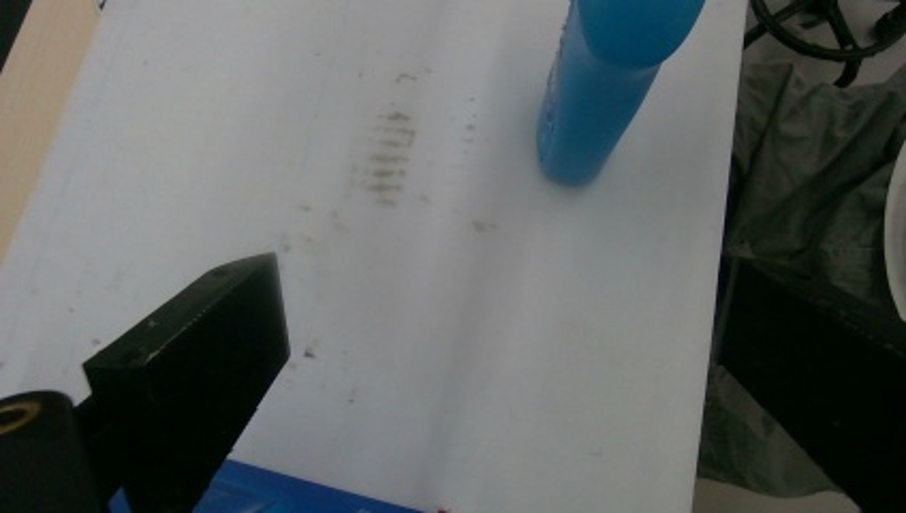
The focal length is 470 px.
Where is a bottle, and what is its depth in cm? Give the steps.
Position in the image: (597, 97)
Endpoints: (560, 46), (642, 99)
Apparent span = √((642 - 560)² + (99 - 46)²) = 98 px
Physical span ≈ 4.7 cm
Distance from the camera = focal length · physical span / apparent span = 470 · 4.7 / 98 = 22.5 cm
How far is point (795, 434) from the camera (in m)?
0.075
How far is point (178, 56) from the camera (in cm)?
36.7
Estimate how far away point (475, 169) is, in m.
0.332
